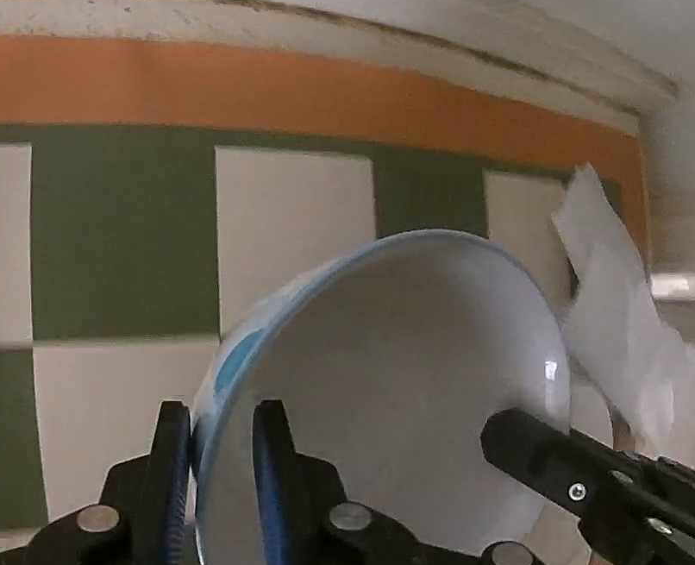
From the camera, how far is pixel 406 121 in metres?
0.266

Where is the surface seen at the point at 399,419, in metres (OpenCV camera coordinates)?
(0.018, 0.043, 0.165)

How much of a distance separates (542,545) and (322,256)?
267 millimetres

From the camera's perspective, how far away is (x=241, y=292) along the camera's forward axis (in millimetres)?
221

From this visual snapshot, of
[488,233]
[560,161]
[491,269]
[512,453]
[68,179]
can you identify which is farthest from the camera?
[560,161]

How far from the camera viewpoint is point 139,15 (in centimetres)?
19.9

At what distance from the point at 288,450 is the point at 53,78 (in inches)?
7.04

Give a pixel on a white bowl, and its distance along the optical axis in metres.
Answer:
[385,381], 0.163 metres

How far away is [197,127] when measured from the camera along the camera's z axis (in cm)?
21.2

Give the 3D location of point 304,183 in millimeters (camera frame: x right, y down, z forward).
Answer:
(-19, -45, 236)

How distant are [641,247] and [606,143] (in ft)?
0.282

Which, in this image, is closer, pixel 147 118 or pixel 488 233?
pixel 147 118

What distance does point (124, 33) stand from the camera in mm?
196

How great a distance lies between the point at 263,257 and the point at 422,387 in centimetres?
9.6

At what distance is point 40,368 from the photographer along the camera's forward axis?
179 mm

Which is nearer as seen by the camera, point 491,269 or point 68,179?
point 491,269

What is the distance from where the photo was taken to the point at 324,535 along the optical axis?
0.252 feet

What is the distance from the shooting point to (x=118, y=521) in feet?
0.235
